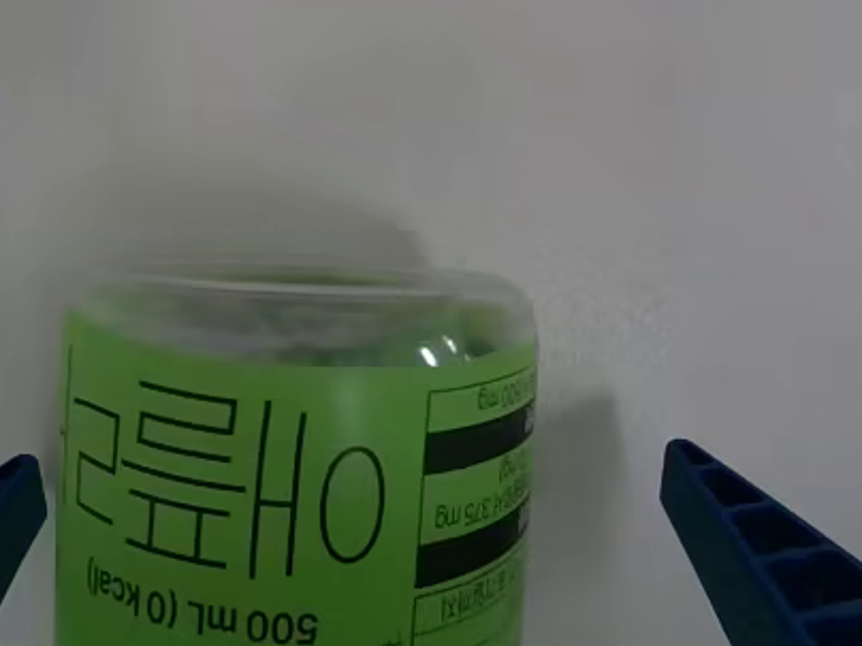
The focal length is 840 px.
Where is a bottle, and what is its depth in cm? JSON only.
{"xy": [289, 578], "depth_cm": 8.6}
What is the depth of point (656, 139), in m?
0.15
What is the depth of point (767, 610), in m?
0.10
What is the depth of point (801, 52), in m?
0.15
